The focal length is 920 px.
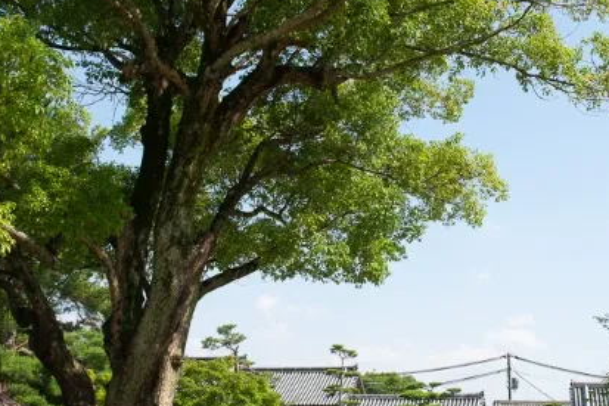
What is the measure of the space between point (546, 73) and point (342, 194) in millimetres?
3373

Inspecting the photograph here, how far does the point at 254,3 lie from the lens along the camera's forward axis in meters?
11.7

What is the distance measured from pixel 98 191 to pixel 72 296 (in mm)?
13013

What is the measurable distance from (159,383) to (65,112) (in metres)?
3.64

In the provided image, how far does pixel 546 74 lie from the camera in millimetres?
11473

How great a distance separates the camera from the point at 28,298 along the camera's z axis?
13162mm

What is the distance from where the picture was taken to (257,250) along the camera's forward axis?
13564 mm

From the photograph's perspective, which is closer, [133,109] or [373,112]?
[373,112]

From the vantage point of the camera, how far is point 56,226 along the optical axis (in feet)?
34.4

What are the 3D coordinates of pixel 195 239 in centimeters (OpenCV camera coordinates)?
(-146, 49, 1254)

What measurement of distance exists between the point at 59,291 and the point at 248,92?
11672mm

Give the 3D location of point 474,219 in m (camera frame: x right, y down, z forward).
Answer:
(2.49, 0.24, 13.43)

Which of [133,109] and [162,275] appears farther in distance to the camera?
[133,109]

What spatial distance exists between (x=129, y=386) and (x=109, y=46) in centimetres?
474

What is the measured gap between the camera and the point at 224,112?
41.0 feet

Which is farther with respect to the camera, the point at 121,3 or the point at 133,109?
the point at 133,109

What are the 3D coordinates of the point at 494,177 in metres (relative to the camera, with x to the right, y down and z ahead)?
(2.81, -0.37, 13.48)

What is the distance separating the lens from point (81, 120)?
16223 millimetres

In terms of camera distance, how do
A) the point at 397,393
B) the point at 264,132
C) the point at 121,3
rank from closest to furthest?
the point at 121,3, the point at 264,132, the point at 397,393

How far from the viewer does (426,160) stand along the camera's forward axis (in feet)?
43.5

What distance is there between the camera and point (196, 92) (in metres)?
12.3

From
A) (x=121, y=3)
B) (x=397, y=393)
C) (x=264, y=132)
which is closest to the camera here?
(x=121, y=3)

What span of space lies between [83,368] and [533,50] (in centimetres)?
800
